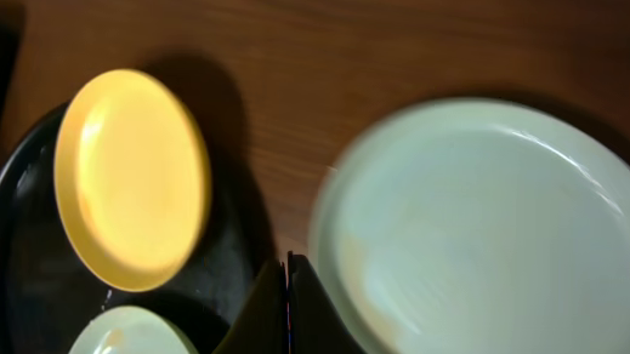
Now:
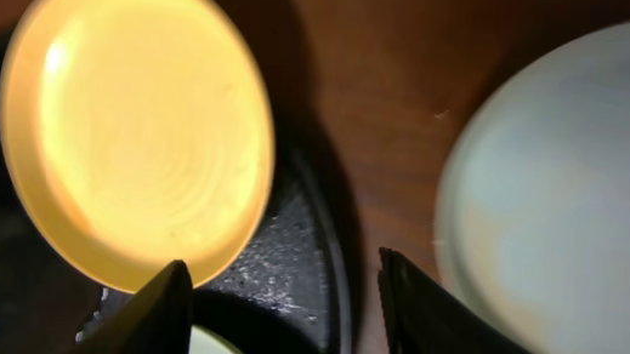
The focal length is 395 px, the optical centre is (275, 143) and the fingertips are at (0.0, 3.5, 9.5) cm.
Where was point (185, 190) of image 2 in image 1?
[161, 220]
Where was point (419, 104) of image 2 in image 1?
[316, 161]
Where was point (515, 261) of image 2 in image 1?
[375, 277]
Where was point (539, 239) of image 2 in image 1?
[393, 262]
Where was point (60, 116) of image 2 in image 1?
[91, 166]
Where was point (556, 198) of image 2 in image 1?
[404, 232]
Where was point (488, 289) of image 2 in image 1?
[356, 297]
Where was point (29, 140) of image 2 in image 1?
[71, 181]
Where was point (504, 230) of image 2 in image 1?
[368, 254]
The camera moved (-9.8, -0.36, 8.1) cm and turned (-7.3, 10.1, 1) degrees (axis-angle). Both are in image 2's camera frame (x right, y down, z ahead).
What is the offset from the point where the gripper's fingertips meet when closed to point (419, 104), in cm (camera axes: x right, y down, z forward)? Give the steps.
Match in image 1: (316, 161)
Lens distortion: small
Without the rotation = (316, 161) rotated by (7.3, -10.1, -1) degrees = (246, 110)
Disparity in x = 246 − 419 = -173 px
Pixels from centre = 246 − 275 = -29 px
Depth = (focal length × move right − pixels from centre × move ahead) ÷ disparity = (395 × (-9.8) − (-29) × 8.1) ÷ (-173) = (-3871 − (-234.9)) ÷ (-173) = -3636.1 ÷ (-173) = 21.0 cm
Right of the camera = (x − centre x) × depth ÷ focal length = (419 − 275) × 21.0 ÷ 395 = 7.7 cm
Down from the camera = (y − centre y) × depth ÷ focal length = (104 − 143) × 21.0 ÷ 395 = -2.1 cm
Offset = (right, down, depth) − fingertips = (7.7, -2.1, 21.0) − (0.0, 3.5, 9.5) = (7.7, -5.6, 11.5) cm
Would the fingertips close on that exact spot? no
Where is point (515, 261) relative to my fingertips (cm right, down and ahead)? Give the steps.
Match in image 1: (375, 277)
Lens distortion: small
Without the rotation = (375, 277) rotated by (7.3, -10.1, -1) degrees = (303, 219)
Disparity in x = 303 − 515 = -212 px
Pixels from centre = 303 − 275 = 28 px
Depth = (focal length × move right − pixels from centre × move ahead) ÷ disparity = (395 × (-9.8) − 28 × 8.1) ÷ (-212) = (-3871 − 226.8) ÷ (-212) = -4097.8 ÷ (-212) = 19.3 cm
Right of the camera = (x − centre x) × depth ÷ focal length = (515 − 275) × 19.3 ÷ 395 = 11.7 cm
Down from the camera = (y − centre y) × depth ÷ focal length = (261 − 143) × 19.3 ÷ 395 = 5.8 cm
Offset = (right, down, depth) − fingertips = (11.7, 5.8, 19.3) − (0.0, 3.5, 9.5) = (11.7, 2.3, 9.8) cm
Would the fingertips close on that exact spot? no
